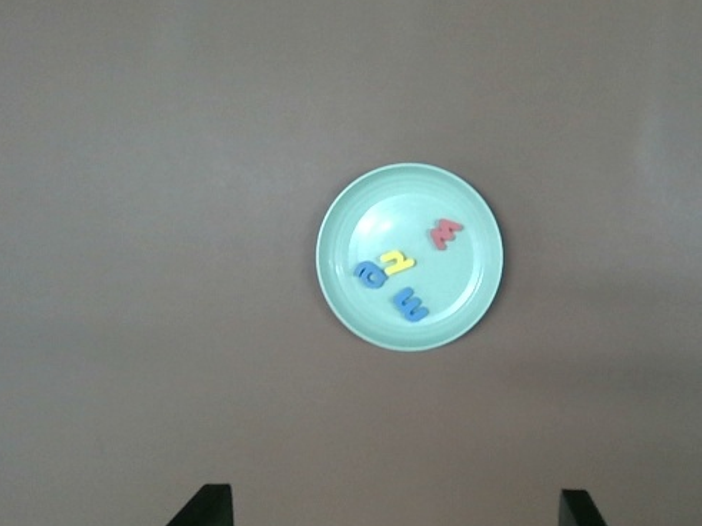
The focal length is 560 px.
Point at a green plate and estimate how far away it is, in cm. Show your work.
Position in the image: (419, 212)
Endpoints: (409, 163), (409, 350)
Size in pixels = 350 − 163 = 187 px
Real size ≈ 19.9 cm
Depth = focal length × real size ÷ size in pixels = 560 × 19.9 ÷ 187 = 59.6 cm
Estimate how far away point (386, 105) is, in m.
0.59
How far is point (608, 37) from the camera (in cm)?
57.9
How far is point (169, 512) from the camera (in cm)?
66.2
